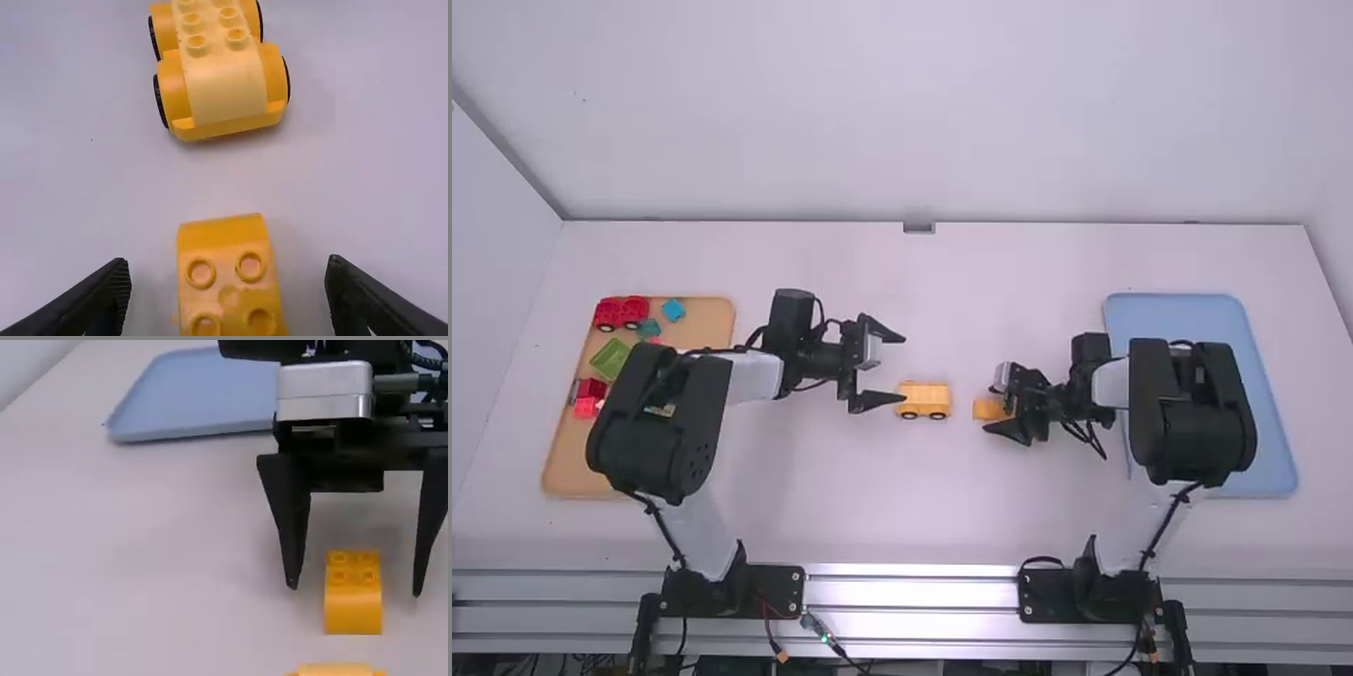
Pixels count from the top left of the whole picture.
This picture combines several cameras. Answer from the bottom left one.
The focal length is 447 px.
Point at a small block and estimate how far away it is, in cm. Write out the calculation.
Position in the image: (351, 593)
Edge pixels: (353, 550), (353, 634)
Apparent span = 634 - 550 = 84 px
Actual span ≈ 5.0 cm
Distance = focal length · actual span / apparent span = 447 · 5.0 / 84 = 26.6 cm
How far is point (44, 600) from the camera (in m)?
0.295
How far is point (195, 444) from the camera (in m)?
0.443
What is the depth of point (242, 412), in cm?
48.0
